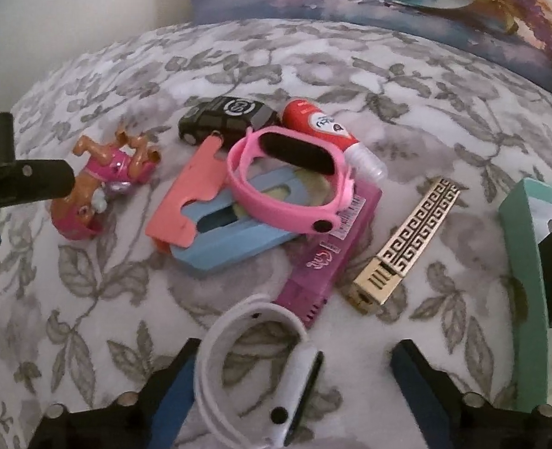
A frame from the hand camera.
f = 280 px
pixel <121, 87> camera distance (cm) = 26.5
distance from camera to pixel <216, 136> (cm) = 15.6
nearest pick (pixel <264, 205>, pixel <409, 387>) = pixel <409, 387>
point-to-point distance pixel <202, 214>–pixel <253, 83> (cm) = 14.5
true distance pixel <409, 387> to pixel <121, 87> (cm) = 36.6
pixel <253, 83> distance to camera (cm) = 21.8
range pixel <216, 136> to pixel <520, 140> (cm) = 24.5
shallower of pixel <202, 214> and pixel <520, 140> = pixel <202, 214>
